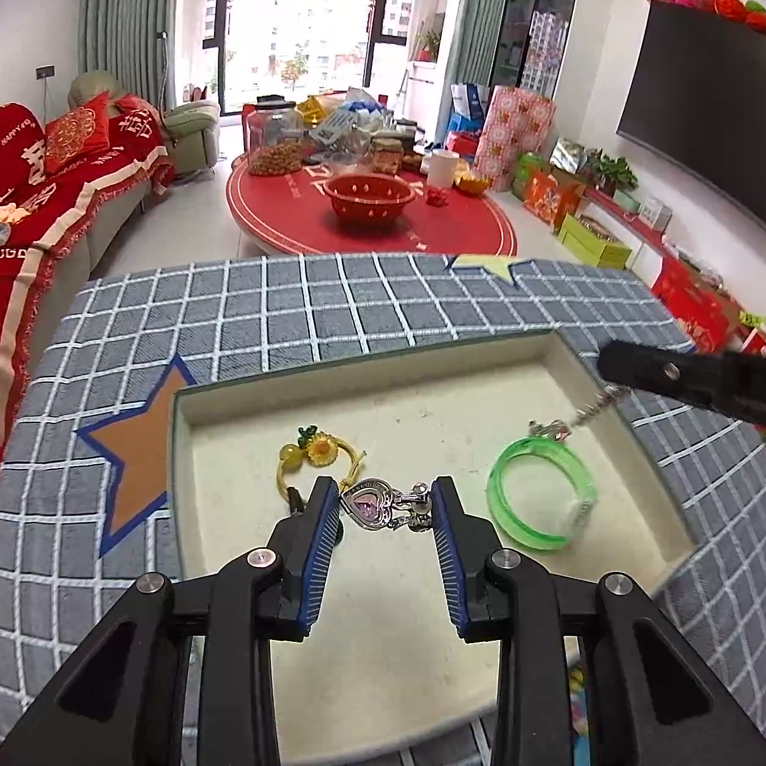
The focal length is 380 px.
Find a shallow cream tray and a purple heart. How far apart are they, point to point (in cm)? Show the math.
Shallow cream tray: pixel (369, 363), depth ≈ 24.2 cm
Purple heart: pixel (375, 505), depth ≈ 13.2 cm
Gap in the image plane ≈ 6.0 cm
Depth gap = 24.2 - 13.2 = 11.0 cm
Total distance = sqrt(gap in the image plane^2 + depth gap^2) = sqrt(6.0^2 + 11.0^2) = 12.5 cm
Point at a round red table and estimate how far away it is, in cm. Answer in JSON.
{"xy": [442, 229], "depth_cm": 71.6}
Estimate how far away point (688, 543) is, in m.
0.173
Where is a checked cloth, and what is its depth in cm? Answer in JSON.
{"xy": [260, 304], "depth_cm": 31.5}
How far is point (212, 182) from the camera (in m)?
1.898
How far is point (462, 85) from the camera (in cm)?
214.6
